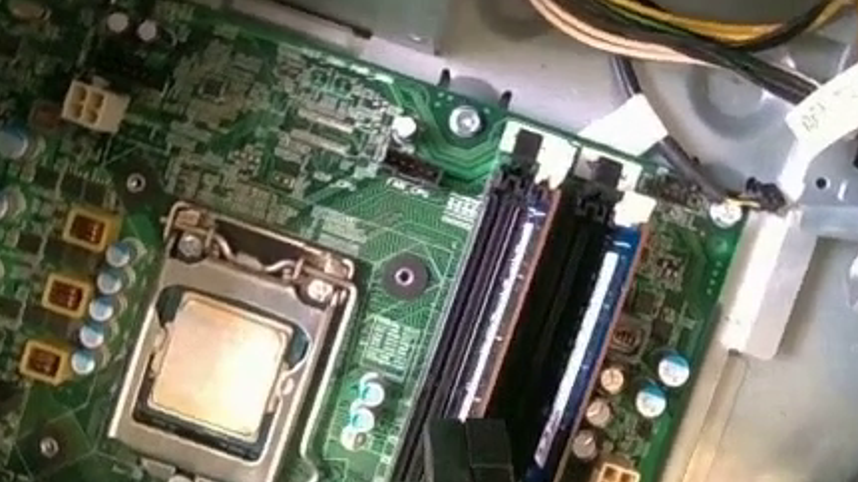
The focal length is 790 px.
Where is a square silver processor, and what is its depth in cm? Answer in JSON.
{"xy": [249, 311], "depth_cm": 20.4}
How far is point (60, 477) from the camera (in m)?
0.211
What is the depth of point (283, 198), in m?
0.207
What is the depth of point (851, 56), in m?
0.206
